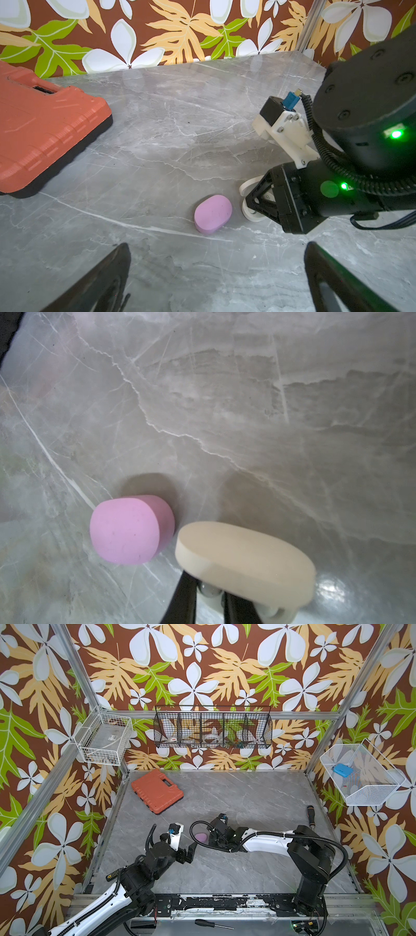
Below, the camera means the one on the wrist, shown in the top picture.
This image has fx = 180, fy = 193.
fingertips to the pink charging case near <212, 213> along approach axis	12.8 cm
